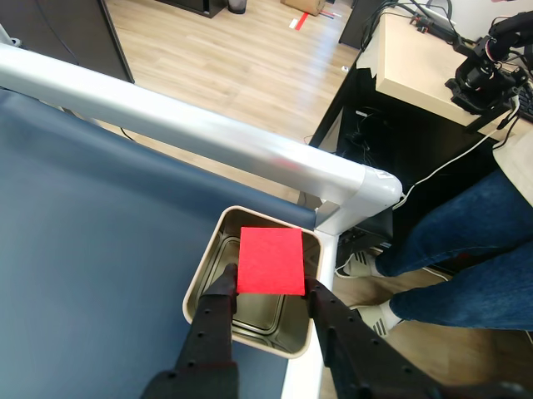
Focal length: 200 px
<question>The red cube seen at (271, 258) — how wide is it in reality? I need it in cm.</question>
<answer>Approximately 3.8 cm.</answer>
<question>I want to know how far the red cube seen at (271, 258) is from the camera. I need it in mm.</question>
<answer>Approximately 120 mm.</answer>
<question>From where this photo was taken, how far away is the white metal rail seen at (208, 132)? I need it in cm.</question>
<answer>Approximately 17.2 cm.</answer>
